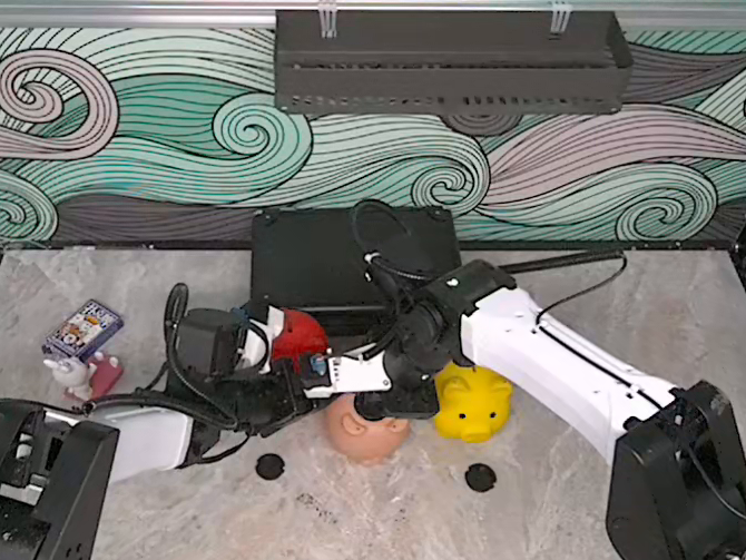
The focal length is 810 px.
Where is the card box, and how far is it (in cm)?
(82, 334), 110.5 cm
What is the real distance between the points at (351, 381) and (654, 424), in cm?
34.6
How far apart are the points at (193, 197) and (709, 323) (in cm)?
78.3
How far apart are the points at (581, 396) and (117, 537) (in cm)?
58.3
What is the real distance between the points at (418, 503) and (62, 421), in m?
0.511
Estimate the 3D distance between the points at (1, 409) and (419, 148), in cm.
75.2
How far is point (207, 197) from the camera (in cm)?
122.4
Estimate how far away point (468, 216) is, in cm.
124.9
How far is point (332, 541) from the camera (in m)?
0.935
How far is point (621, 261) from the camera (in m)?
0.654
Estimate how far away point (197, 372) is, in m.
0.800
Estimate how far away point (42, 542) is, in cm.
51.4
